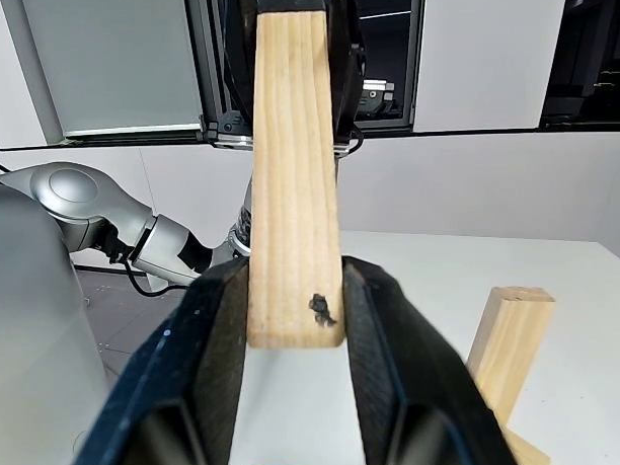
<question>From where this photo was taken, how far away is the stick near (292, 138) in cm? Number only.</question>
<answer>11.6</answer>
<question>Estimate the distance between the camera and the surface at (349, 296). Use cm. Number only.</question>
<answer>8.8</answer>
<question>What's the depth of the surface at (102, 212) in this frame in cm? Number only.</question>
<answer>32.5</answer>
